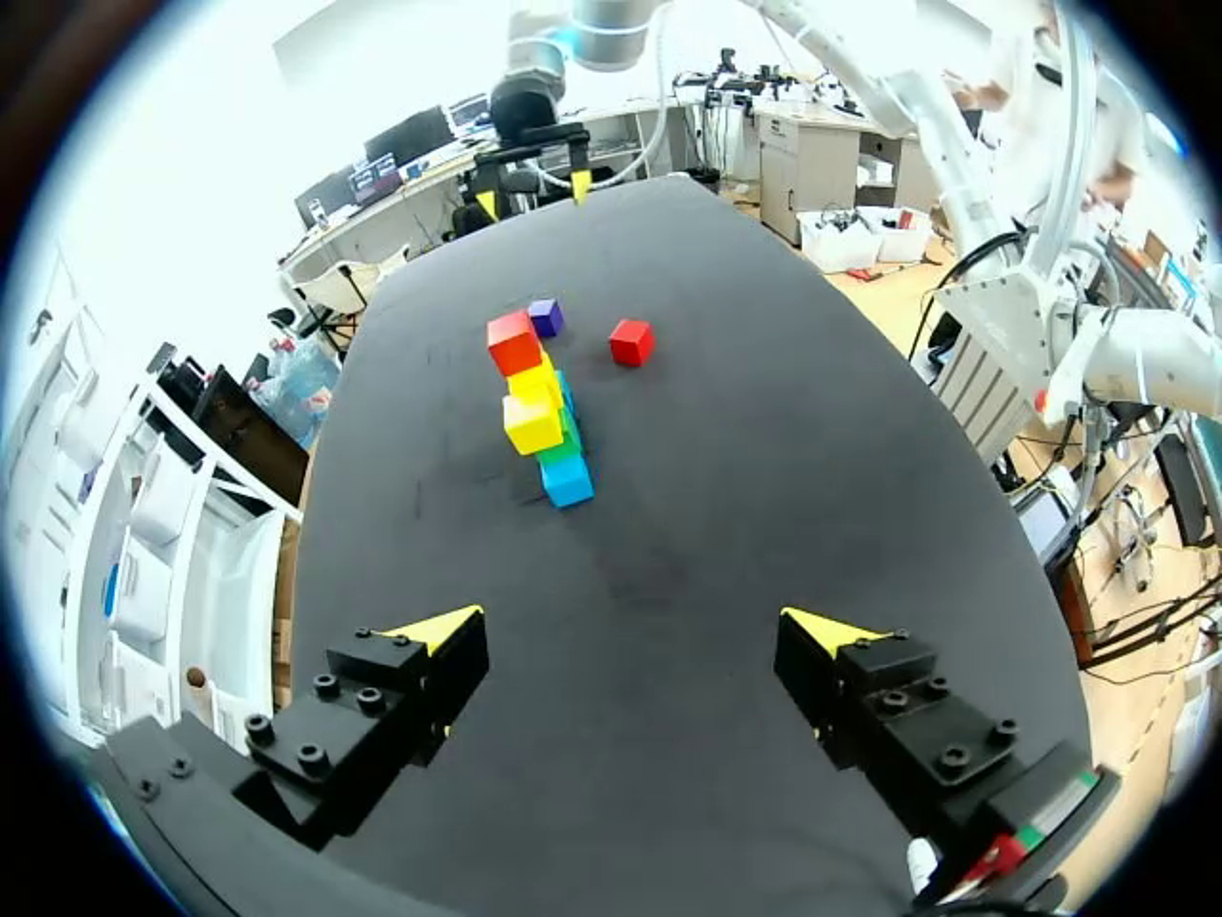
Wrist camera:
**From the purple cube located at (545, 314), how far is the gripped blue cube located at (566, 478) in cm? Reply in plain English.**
A straight line from the purple cube located at (545, 314) to the gripped blue cube located at (566, 478) would be 21.4 centimeters long.

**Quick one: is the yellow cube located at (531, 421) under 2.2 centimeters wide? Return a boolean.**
false

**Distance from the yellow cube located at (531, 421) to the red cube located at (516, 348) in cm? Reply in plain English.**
The red cube located at (516, 348) and the yellow cube located at (531, 421) are 5.2 centimeters apart.

